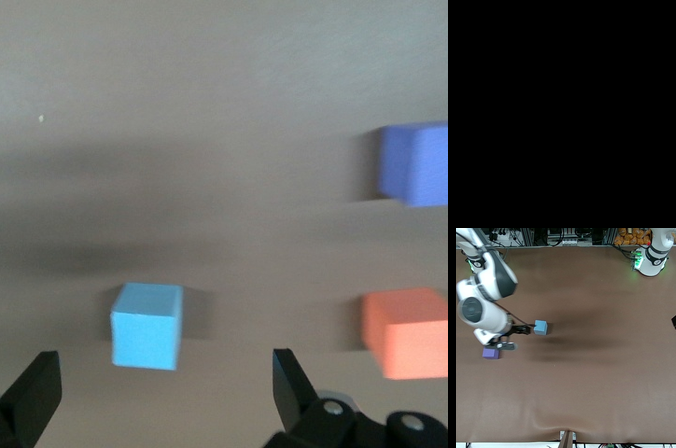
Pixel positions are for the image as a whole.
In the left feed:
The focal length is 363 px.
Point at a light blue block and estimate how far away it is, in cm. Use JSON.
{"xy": [147, 327], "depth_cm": 32.0}
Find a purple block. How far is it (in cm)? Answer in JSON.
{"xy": [436, 164], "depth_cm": 26.9}
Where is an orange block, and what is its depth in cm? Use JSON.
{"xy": [412, 332], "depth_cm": 31.9}
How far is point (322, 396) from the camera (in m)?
0.41
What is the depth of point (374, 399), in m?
0.41
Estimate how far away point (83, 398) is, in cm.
44.0
